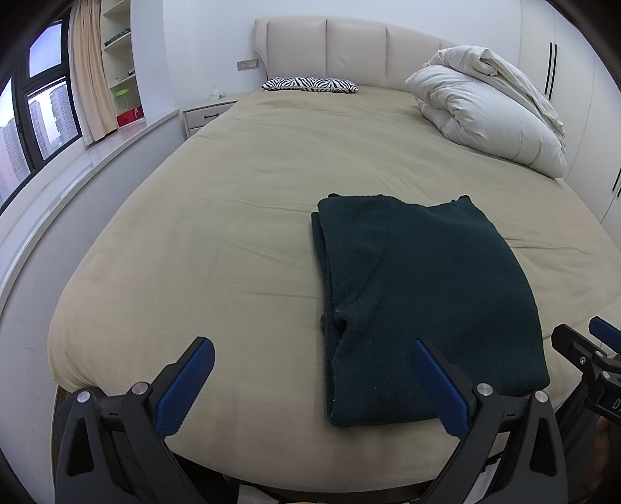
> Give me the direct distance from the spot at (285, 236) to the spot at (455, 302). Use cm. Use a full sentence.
The distance separating the spot at (285, 236) and the spot at (455, 302) is roughly 19 cm.
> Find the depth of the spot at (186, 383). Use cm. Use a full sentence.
The spot at (186, 383) has a depth from the camera of 8 cm.
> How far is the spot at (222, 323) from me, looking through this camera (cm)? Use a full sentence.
Looking through the camera, the spot at (222, 323) is about 20 cm away.
